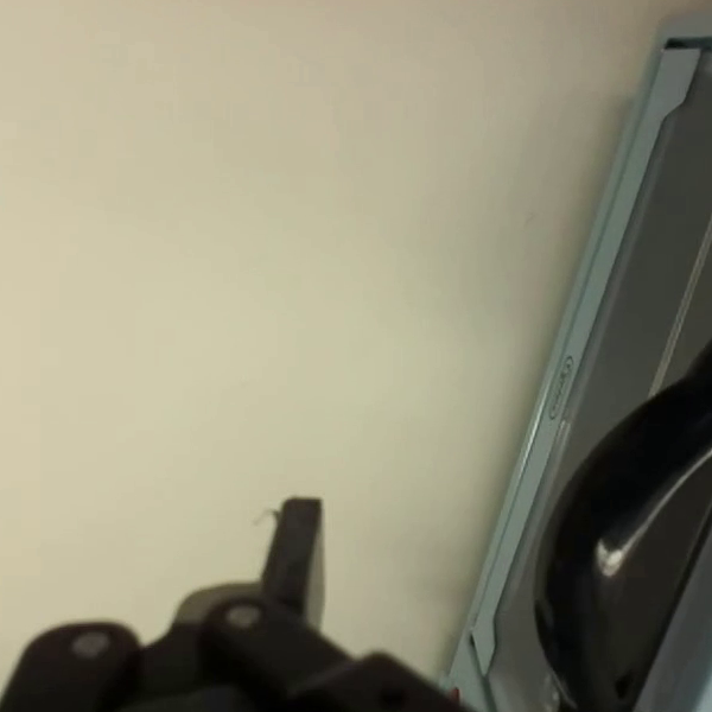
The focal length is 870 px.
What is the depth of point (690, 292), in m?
0.286
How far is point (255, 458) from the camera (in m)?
0.392
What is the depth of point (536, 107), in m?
0.344
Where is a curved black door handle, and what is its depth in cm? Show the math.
Location: (637, 504)
Edges: (584, 461), (710, 520)
Apparent span = √((710 - 584)² + (520 - 461)²) = 139 px
Physical span ≈ 3.2 cm
Distance = focal length × physical span / apparent span = 870 × 3.2 / 139 = 20.0 cm
